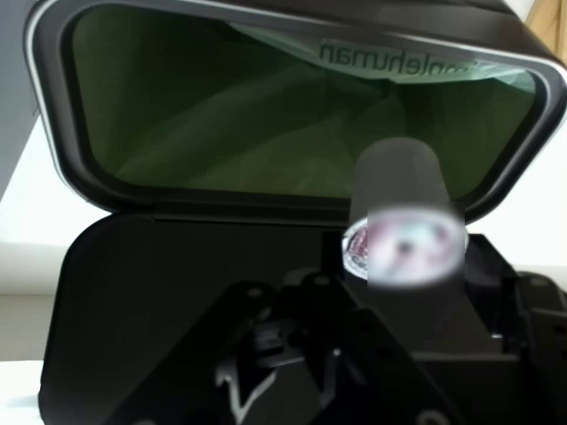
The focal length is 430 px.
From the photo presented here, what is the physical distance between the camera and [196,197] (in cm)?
23.7

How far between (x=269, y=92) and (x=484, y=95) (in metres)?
0.13

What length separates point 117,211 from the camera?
228 millimetres

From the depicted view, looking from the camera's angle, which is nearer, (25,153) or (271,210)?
(271,210)

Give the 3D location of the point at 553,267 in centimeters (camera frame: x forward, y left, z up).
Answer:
(76.2, -50.0, -10.3)

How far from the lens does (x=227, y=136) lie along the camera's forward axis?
259 millimetres

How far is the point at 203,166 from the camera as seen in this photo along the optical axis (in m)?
0.25

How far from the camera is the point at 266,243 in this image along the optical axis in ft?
0.76

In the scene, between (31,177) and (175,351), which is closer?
(175,351)

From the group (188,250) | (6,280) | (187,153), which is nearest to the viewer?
(188,250)

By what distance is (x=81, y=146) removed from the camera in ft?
0.69

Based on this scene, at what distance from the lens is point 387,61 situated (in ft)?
0.62

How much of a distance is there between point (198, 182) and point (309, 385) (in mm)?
120

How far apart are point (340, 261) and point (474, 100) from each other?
0.573 ft

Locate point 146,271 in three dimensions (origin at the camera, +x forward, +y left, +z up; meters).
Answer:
(0.215, 0.065, -0.028)

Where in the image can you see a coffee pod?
(400, 173)

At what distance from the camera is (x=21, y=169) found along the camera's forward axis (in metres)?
0.49

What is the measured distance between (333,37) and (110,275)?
14.7cm
